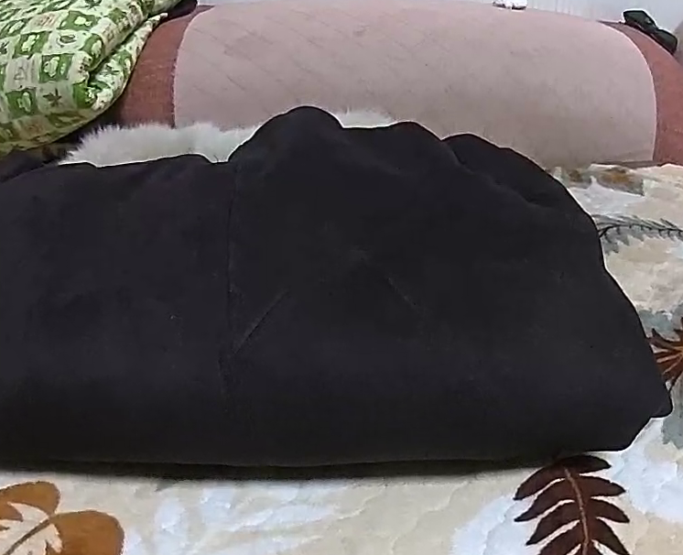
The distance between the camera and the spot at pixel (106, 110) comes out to 71.1 cm.
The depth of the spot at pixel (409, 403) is 22.2 cm.
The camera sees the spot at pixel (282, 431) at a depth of 22.4 cm.
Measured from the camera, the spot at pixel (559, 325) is 24.2 cm away.
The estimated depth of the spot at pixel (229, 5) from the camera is 80.0 cm.
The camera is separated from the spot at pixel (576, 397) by 22.7 cm.
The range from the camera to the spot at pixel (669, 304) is 37.8 cm.
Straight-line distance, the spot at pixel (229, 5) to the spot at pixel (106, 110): 25.2 cm.
